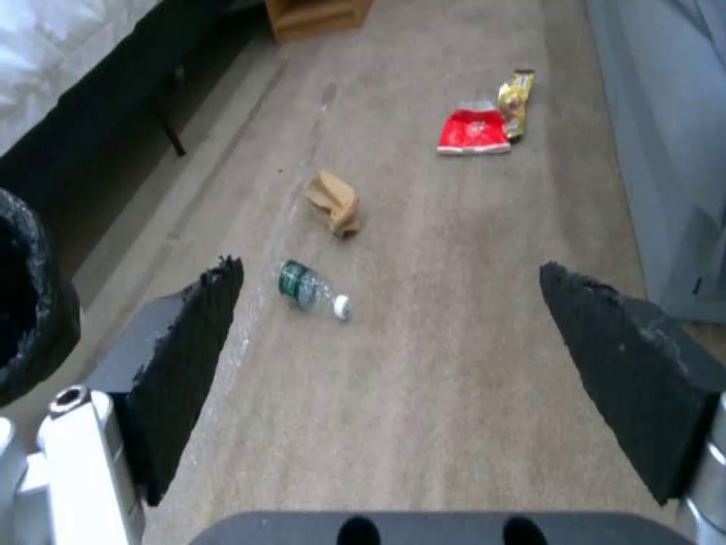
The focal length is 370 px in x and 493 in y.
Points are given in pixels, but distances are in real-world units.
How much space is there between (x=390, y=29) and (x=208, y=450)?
130.2 cm

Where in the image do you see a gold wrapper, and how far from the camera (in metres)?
(516,103), 0.921 metres

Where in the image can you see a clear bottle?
(307,285)

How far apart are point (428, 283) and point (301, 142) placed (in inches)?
24.26

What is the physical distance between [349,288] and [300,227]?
0.735 feet

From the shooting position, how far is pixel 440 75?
1133mm

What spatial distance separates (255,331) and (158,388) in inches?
27.58

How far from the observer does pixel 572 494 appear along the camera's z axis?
46.0cm

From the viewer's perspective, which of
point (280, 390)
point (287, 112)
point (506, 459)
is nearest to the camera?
point (506, 459)

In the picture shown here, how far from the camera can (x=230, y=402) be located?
672 millimetres

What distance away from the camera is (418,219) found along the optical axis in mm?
806

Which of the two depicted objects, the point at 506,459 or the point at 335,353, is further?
the point at 335,353

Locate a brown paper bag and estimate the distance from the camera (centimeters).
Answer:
(335,201), 82.2 centimeters

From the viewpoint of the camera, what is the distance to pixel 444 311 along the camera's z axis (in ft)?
2.167

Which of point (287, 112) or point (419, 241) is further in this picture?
point (287, 112)

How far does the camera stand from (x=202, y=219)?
1031mm

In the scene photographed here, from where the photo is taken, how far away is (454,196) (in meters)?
0.818

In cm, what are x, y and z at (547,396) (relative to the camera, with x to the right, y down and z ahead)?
(26.9, 13.3, 53.4)

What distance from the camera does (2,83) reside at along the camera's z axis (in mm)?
757

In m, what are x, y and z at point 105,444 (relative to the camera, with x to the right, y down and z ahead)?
(-0.044, 0.022, 0.063)

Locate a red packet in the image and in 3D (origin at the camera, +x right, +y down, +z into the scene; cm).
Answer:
[473,130], at (26.3, -25.8, 87.8)
